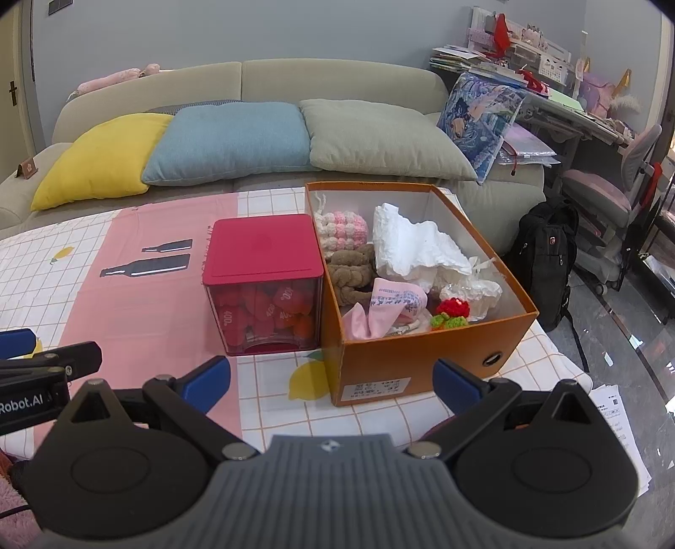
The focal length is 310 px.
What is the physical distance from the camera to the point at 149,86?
102.7cm

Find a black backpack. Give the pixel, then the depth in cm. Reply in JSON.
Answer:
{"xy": [544, 258], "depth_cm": 82.3}

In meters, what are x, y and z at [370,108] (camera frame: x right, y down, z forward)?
(0.112, -0.546, 0.869)

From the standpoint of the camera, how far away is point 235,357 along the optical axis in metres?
0.36

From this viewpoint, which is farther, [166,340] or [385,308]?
[166,340]

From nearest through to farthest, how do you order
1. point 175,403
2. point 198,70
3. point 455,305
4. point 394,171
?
point 175,403, point 455,305, point 394,171, point 198,70

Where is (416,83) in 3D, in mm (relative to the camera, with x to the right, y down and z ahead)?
(389, -956, 1251)

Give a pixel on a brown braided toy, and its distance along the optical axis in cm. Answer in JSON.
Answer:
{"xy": [352, 275], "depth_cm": 39.0}

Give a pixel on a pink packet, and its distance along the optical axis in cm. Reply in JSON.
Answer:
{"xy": [390, 306], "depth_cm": 32.1}

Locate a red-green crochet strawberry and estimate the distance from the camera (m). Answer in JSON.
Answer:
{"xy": [452, 313], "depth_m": 0.310}

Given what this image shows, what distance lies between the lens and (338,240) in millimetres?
469

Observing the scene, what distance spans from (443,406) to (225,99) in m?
1.35

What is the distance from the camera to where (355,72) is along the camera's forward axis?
119.3 cm

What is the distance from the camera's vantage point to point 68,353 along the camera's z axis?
0.12m

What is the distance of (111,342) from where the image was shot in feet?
1.16

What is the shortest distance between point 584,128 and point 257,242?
1.64 meters

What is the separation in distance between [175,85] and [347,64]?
0.77 meters

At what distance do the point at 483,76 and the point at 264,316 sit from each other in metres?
1.23

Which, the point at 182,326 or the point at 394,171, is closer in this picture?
the point at 182,326

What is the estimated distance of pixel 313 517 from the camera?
1.53 inches

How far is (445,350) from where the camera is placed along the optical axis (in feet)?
0.93

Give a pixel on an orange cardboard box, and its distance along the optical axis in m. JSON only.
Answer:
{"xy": [422, 359], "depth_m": 0.285}
